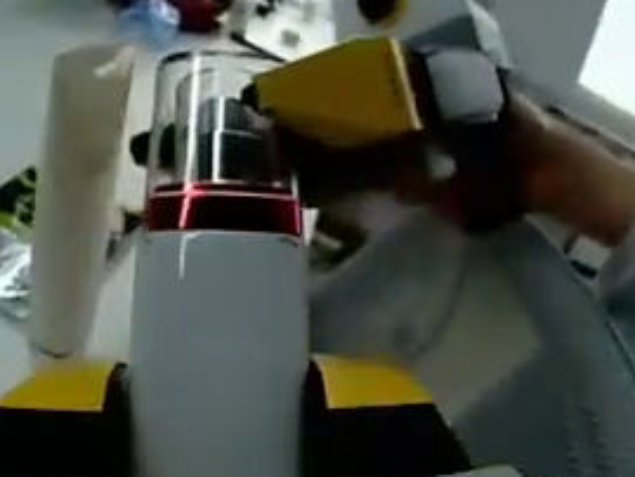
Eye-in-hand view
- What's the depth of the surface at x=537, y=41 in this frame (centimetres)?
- 210.3 cm
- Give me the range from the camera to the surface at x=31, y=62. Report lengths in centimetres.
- 54.8 cm
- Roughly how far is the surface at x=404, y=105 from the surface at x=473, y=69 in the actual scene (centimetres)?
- 4.5 cm
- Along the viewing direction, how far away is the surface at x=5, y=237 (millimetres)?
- 299 mm
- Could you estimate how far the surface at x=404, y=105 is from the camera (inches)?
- 4.9 in
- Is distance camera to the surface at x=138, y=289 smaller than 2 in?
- no
